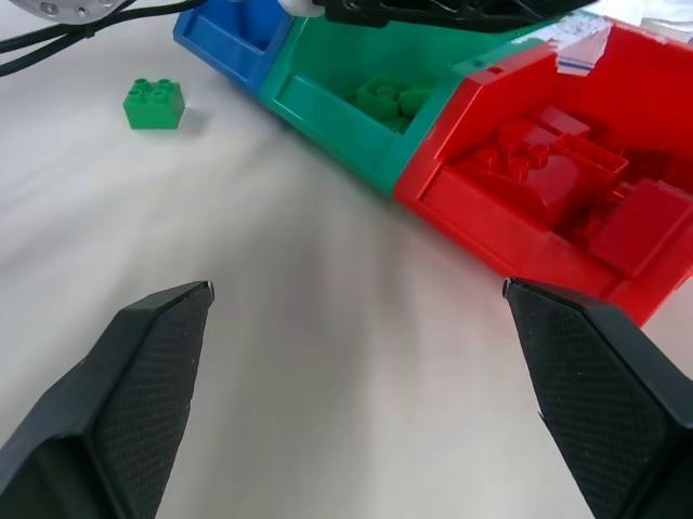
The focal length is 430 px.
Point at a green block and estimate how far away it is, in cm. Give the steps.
Pixel: (155, 105)
Edges: (123, 103), (184, 103)
Size in pixels = 184 - 123 = 61 px
Actual size ~ 4.0 cm
Depth = focal length * actual size / size in pixels = 430 * 4.0 / 61 = 28.2 cm
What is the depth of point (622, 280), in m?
0.173
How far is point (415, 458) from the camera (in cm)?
16.3
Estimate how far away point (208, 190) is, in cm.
26.6
